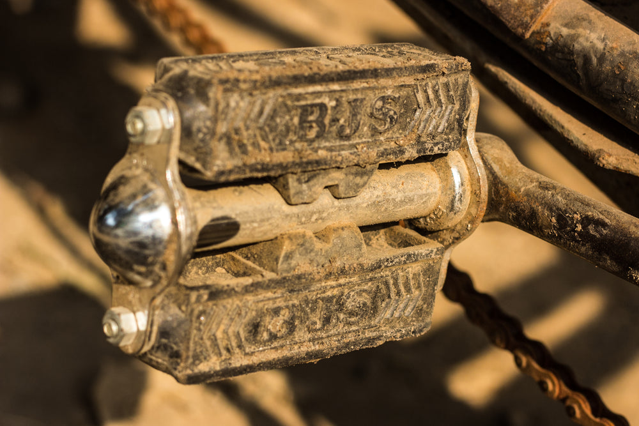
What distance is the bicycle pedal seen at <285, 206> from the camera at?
0.32 m
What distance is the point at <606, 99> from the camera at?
0.34 m
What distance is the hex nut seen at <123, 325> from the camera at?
0.30 m
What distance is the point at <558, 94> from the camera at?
0.38 m
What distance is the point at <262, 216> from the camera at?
0.31 m
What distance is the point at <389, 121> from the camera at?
0.31 m
